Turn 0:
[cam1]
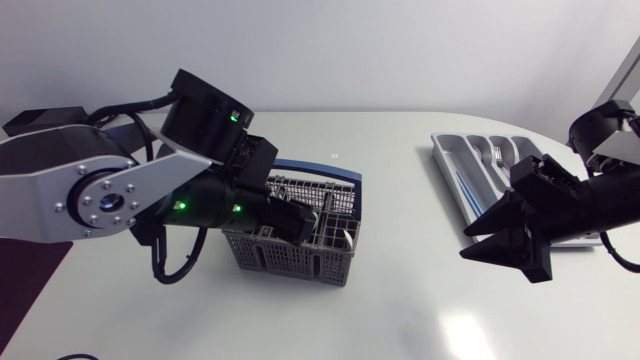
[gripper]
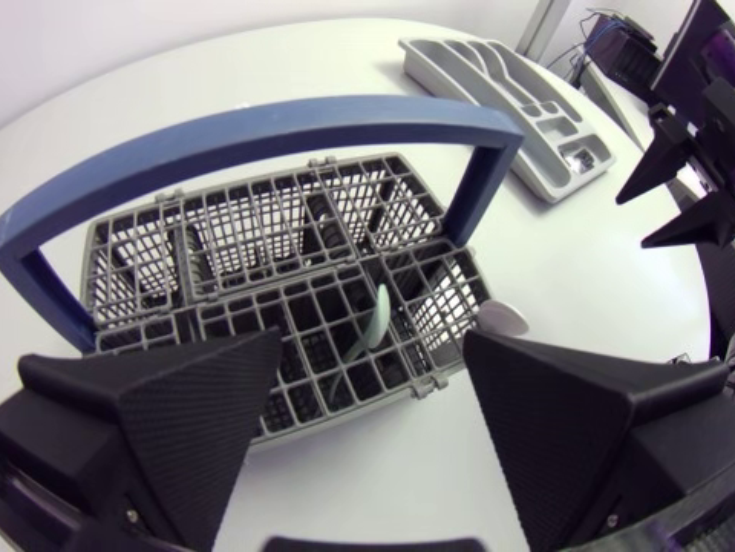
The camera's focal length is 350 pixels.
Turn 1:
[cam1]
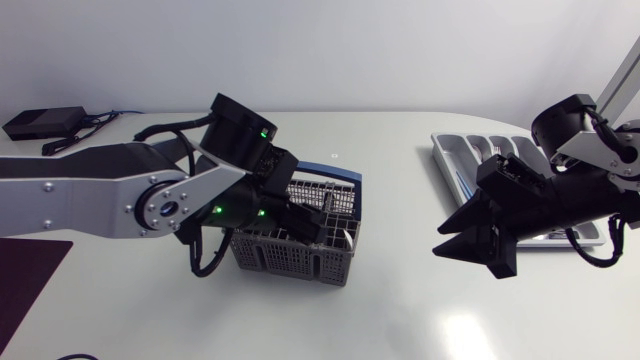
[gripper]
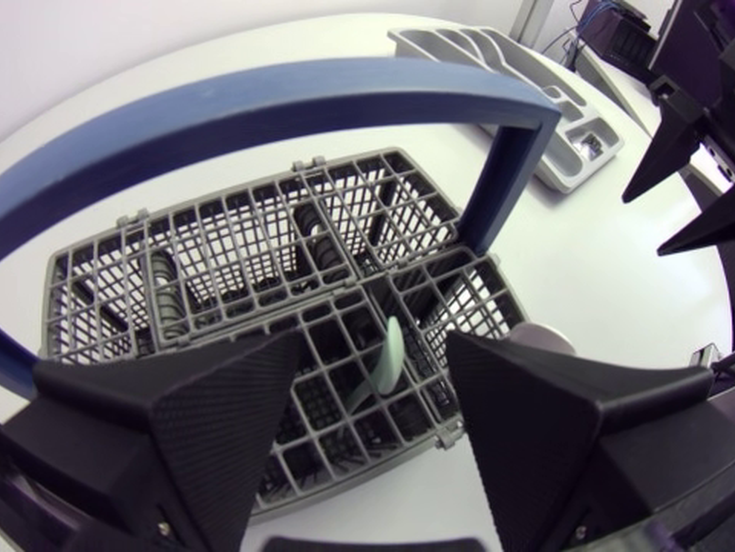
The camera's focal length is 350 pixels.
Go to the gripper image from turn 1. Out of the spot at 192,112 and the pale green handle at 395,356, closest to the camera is the spot at 192,112.
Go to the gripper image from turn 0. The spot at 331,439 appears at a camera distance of 24.8 cm.
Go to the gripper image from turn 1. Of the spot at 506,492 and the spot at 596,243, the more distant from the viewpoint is the spot at 596,243.
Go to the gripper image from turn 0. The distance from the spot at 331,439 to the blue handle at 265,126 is 23.5 cm.
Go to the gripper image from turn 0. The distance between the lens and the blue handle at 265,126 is 8.3 cm.
